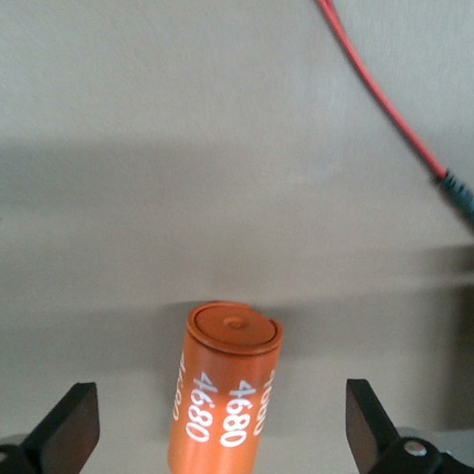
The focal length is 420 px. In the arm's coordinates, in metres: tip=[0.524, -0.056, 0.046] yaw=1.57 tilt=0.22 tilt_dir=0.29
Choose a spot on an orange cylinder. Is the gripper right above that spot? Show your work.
Orange cylinder: at (223, 395)
Where the gripper would land: (224, 365)
Gap right in the picture ~ -0.001 m
Gap up in the picture ~ -0.014 m
Picture right, in the arm's axes = (cos(yaw), sin(yaw)) = (cos(1.57), sin(1.57)) = (0.001, 1.000)
Picture up, in the arm's axes = (-sin(yaw), cos(yaw)) = (-1.000, 0.001)
Move = gap right * picture right + gap up * picture up = -0.001 * (0.001, 1.000) + (-0.014) * (-1.000, 0.001) = (0.014, -0.001) m
Goal = tip + move = (0.524, -0.056) + (0.014, -0.001) = (0.538, -0.057) m
Distance to move = sqrt(0.014**2 + (-0.001)**2) = 0.014 m
Lined up (within 0.02 m)? 0.014 < 0.02, so yes
